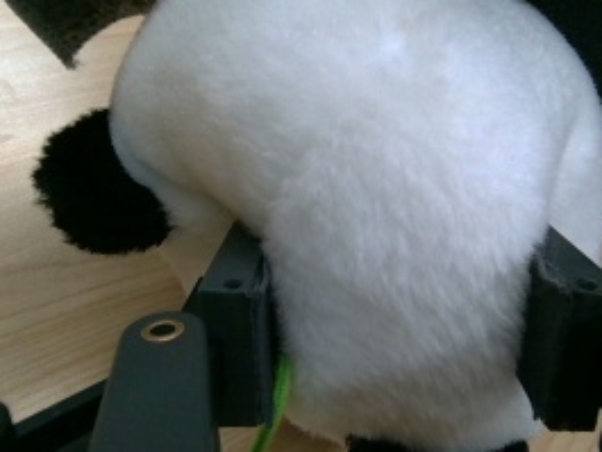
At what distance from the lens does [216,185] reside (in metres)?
0.091

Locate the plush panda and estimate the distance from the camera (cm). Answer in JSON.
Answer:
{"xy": [389, 196], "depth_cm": 7.2}

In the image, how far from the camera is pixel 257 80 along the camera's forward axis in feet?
0.300

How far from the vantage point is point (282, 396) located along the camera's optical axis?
0.278 ft

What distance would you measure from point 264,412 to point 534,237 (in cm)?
5.1

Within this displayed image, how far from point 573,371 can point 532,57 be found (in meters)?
0.060

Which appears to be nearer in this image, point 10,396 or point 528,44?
point 528,44

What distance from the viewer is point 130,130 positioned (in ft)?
0.363

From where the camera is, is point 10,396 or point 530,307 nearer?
point 530,307

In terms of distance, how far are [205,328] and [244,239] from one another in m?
0.021

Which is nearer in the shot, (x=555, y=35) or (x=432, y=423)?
(x=432, y=423)

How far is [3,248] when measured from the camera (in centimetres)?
16.1

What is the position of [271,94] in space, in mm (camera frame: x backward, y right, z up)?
(-90, -5, 24)

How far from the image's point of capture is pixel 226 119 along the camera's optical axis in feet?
0.309

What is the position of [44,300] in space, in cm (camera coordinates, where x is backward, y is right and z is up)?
(-15.3, -7.7, -2.3)

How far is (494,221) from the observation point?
71 millimetres

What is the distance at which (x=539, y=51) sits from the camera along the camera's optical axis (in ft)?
0.313

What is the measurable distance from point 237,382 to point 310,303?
0.055 ft
